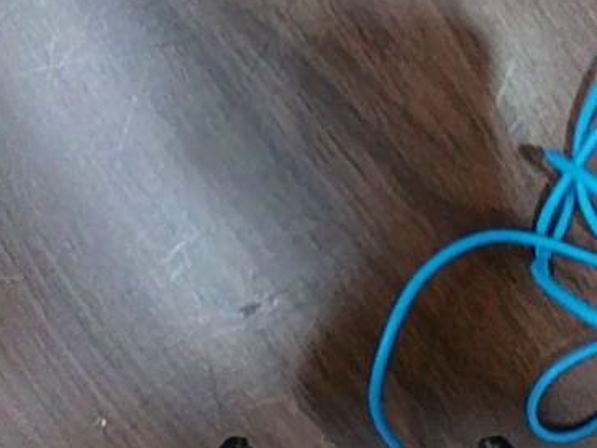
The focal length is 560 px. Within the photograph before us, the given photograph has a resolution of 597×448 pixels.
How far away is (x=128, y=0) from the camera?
10.4 centimetres

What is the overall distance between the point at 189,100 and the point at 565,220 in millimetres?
75

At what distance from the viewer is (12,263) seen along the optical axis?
12.6 cm

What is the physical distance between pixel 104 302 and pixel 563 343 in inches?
3.85

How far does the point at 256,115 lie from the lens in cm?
10.3

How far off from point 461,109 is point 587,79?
2.4 centimetres

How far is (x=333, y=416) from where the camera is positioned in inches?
4.47

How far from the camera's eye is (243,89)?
10.3 cm

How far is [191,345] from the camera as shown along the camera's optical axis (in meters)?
0.12

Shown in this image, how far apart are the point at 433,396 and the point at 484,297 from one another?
2.3cm

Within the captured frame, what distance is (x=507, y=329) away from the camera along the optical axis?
0.10m

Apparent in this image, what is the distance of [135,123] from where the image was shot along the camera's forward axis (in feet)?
0.36

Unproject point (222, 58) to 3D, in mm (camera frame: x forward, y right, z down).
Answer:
(102, -15, -31)

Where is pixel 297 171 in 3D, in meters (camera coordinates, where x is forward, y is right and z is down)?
(0.104, 0.000, -0.010)

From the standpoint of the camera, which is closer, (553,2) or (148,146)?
(553,2)

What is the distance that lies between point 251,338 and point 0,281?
2.67 inches

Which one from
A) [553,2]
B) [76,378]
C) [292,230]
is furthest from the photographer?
[76,378]

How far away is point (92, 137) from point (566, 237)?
0.320 feet

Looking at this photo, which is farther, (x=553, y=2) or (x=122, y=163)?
(x=122, y=163)

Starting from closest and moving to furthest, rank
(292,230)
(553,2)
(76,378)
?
(553,2) < (292,230) < (76,378)

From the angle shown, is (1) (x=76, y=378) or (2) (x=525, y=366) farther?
(1) (x=76, y=378)

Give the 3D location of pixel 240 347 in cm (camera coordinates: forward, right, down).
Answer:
(11.5, -1.2, 2.6)

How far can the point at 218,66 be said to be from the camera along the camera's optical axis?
10.3 cm
